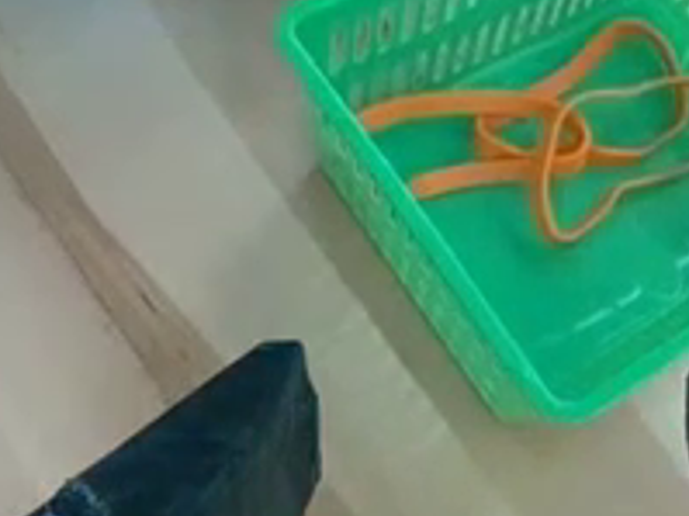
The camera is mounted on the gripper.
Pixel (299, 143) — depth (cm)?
30.5 cm
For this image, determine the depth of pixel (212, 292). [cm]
28.4 cm
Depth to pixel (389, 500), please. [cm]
26.9 cm
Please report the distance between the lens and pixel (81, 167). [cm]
29.3 cm
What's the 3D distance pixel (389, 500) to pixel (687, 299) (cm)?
9.6 cm
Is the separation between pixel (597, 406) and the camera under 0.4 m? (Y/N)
Y
